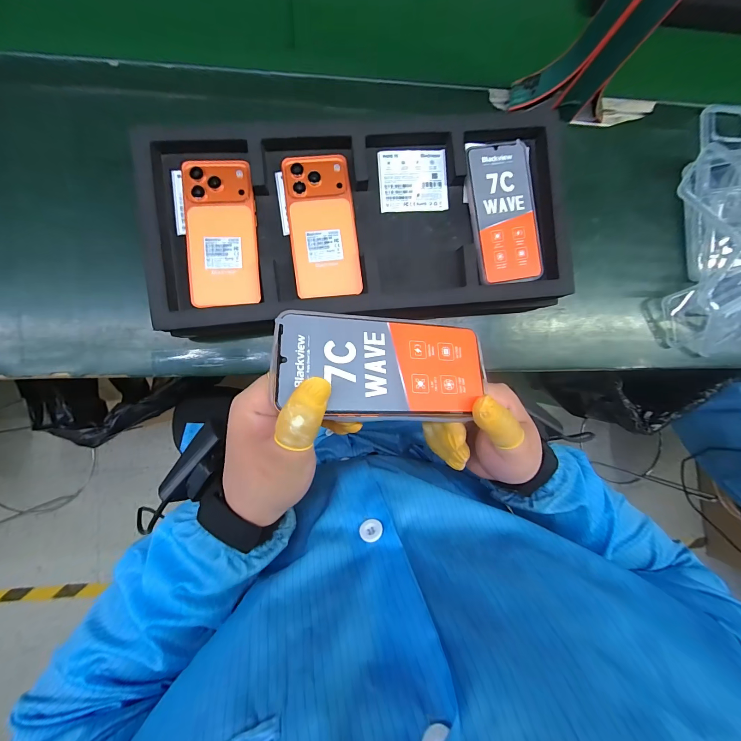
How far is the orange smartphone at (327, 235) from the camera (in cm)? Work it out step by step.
Opposite edges: (313, 155), (330, 297)
Real size parallel to the image plane ≈ 16.5 cm
Apparent size = √((330 − 313)² + (297 − 155)²) = 143 px
Focal length ≈ 310 px
Depth = focal length × real size / apparent size = 310 × 16.5 / 143 = 35.8 cm
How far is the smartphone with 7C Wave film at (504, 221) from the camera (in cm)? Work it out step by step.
Opposite edges: (494, 143), (511, 282)
Real size parallel to the image plane ≈ 16.8 cm
Apparent size = √((511 − 494)² + (282 − 143)²) = 140 px
Depth = focal length × real size / apparent size = 310 × 16.8 / 140 = 37.2 cm
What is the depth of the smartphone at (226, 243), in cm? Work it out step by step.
Opposite edges: (216, 160), (225, 306)
Real size parallel to the image plane ≈ 16.3 cm
Apparent size = √((225 − 216)² + (306 − 160)²) = 146 px
Depth = focal length × real size / apparent size = 310 × 16.3 / 146 = 34.6 cm
